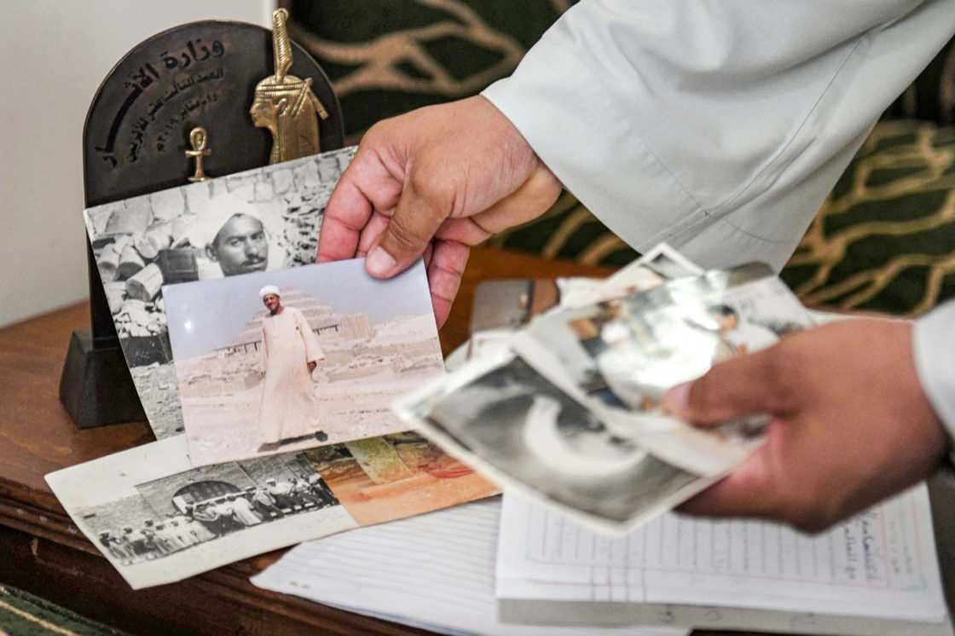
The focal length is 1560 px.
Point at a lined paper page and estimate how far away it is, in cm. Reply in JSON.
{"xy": [415, 574], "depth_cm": 75.0}
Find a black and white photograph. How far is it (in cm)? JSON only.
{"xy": [544, 445], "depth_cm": 64.5}
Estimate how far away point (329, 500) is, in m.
0.80
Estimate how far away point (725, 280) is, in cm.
71.0
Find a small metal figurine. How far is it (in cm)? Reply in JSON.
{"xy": [287, 102], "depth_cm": 86.8}
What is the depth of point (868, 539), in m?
0.77
